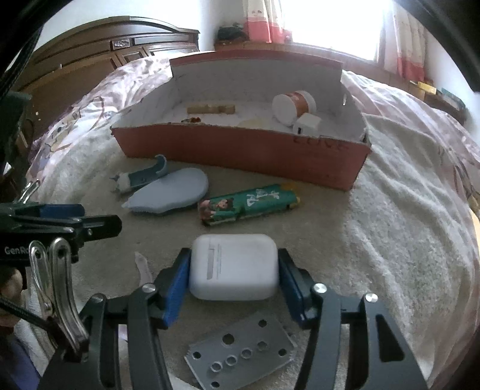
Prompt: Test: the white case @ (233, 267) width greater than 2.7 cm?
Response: yes

